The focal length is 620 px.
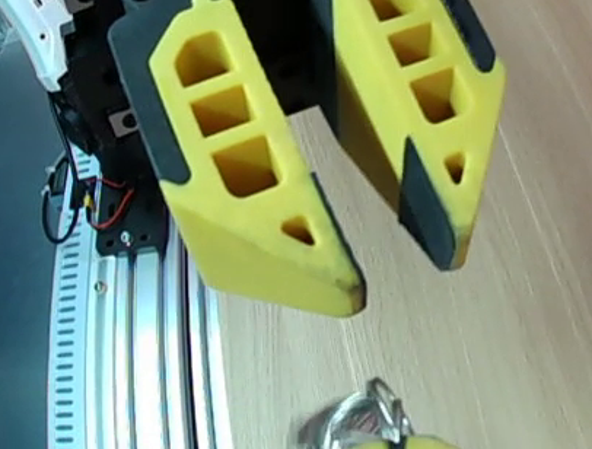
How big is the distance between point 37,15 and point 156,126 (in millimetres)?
369

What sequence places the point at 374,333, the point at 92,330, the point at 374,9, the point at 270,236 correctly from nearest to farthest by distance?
1. the point at 270,236
2. the point at 374,9
3. the point at 374,333
4. the point at 92,330

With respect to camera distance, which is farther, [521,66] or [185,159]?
[521,66]

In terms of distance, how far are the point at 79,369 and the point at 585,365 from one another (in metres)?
0.41

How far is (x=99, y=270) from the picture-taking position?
1.771 feet

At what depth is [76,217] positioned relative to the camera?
559 millimetres

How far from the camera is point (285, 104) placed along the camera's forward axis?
16.5 centimetres

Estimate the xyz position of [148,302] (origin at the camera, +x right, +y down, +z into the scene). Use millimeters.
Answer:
(-129, 68, 516)

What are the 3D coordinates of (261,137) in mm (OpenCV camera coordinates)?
(-6, -15, 107)

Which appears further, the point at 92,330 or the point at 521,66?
the point at 521,66

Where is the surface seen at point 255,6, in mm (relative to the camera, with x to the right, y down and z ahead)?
(-11, -51, 141)

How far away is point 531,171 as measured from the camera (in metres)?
0.52

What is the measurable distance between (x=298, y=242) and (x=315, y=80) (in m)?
0.07

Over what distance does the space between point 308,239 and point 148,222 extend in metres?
0.46

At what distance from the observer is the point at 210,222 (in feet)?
0.34

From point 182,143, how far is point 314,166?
455mm

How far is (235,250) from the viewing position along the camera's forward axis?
105 millimetres

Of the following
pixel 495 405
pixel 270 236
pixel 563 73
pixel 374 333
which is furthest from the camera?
pixel 563 73

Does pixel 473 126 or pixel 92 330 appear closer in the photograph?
pixel 473 126

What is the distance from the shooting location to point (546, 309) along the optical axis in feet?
1.48

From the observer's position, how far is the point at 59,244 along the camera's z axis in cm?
56.2

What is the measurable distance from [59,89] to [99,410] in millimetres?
257

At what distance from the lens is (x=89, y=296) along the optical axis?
0.53m
